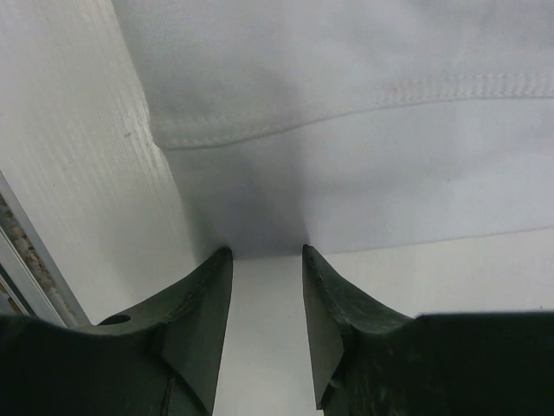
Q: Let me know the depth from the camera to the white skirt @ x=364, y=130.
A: 135 mm.
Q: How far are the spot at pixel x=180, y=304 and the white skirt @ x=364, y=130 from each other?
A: 95 mm.
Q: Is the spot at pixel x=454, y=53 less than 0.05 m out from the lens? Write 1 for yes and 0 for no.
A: 0
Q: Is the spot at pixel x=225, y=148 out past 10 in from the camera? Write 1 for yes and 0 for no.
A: 0
